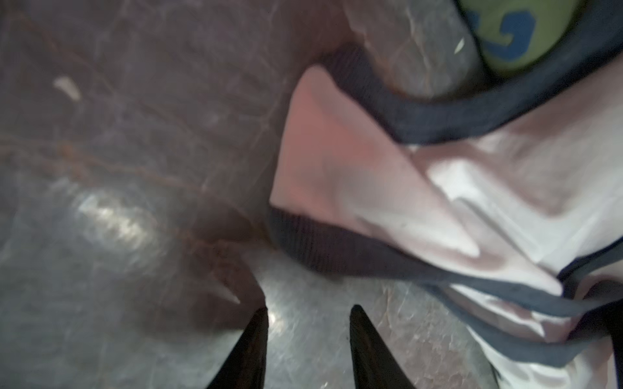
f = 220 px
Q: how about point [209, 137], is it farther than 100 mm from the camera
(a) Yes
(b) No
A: b
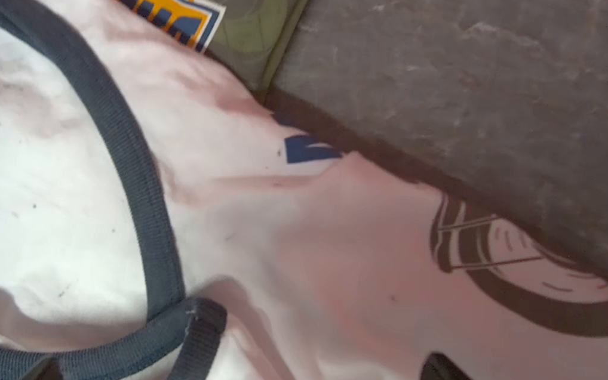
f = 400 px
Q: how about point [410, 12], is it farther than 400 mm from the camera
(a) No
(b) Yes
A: a
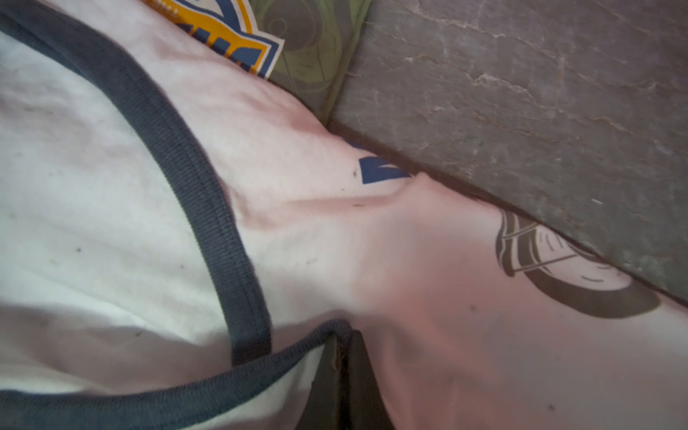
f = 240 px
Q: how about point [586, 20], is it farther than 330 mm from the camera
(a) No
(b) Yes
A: a
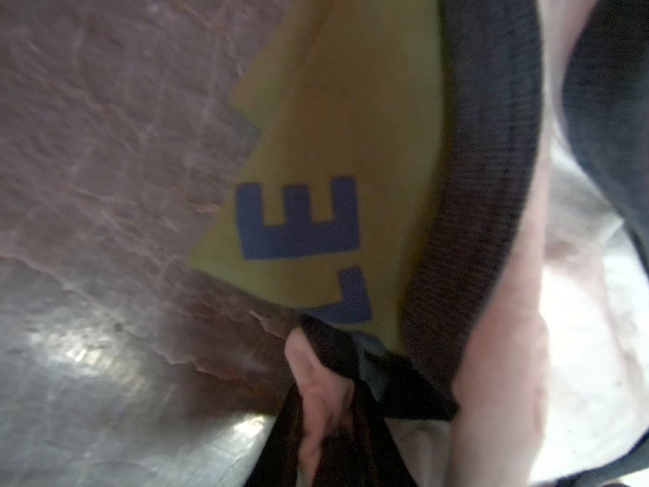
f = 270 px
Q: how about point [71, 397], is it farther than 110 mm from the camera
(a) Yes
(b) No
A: b
